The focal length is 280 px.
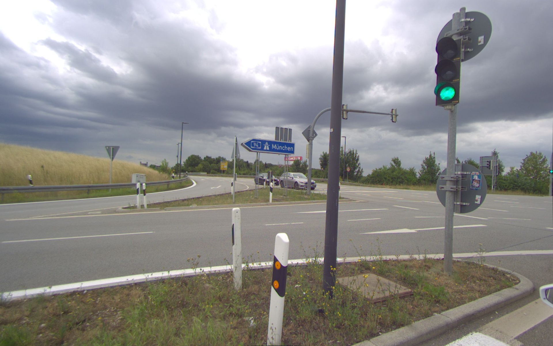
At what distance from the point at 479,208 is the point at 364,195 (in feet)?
21.2

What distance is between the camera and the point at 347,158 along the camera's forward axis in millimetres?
48451

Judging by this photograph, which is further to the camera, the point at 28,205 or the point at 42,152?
the point at 42,152

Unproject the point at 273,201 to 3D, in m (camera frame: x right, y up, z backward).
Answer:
(-0.24, -1.26, -13.81)

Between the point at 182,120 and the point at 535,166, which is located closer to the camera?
the point at 182,120

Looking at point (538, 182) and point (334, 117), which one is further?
point (538, 182)

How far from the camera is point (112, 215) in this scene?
9.51 metres

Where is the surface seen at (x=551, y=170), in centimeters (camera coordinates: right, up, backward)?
(2987, 46, -3108)

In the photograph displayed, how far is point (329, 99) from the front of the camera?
3.32 m

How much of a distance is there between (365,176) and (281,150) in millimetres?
30268

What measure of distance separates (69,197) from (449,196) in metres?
18.5

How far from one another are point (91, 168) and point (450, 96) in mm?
27675

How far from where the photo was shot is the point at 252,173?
72.9m

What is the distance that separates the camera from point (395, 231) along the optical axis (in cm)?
763

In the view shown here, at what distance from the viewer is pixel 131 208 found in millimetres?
10886

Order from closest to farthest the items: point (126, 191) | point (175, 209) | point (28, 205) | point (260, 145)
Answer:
1. point (175, 209)
2. point (28, 205)
3. point (260, 145)
4. point (126, 191)

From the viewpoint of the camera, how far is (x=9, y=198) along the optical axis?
1449 centimetres

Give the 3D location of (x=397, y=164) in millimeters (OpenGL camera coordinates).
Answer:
(18363, 1558, -43761)

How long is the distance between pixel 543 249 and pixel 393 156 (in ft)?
132

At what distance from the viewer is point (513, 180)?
35669 millimetres

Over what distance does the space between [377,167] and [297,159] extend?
2499 cm

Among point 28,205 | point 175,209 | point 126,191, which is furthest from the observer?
point 126,191

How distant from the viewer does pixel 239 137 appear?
17021 millimetres
